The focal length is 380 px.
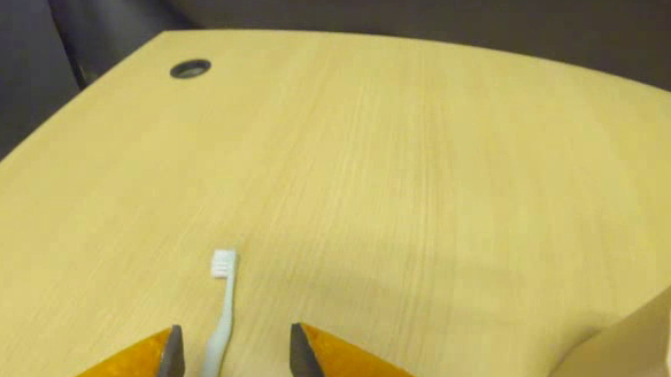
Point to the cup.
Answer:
[630, 358]

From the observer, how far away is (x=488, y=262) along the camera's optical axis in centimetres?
22.6

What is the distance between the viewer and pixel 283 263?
22.3 cm

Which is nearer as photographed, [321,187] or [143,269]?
[143,269]

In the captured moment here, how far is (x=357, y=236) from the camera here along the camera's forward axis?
0.241 metres

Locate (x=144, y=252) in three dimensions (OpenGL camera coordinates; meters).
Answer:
(-0.127, -0.052, -0.223)

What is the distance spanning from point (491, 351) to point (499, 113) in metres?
0.260

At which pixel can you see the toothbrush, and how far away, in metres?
(208, 366), 0.168 metres

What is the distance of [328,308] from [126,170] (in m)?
0.219

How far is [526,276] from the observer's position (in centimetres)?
21.7

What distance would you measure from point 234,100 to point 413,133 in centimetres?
18.5

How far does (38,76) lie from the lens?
51.0 centimetres

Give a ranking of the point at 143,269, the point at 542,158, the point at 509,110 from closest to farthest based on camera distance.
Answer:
1. the point at 143,269
2. the point at 542,158
3. the point at 509,110

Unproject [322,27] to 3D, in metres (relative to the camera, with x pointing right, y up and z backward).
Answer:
(-0.008, 0.266, -0.493)

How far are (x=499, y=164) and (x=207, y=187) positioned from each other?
241mm

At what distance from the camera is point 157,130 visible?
0.326m

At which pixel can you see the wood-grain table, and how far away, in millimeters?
(417, 174), 284 millimeters

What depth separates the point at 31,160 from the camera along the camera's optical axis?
28.9cm

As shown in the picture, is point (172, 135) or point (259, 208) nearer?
point (259, 208)

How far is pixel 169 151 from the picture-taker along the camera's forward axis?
30.3 centimetres
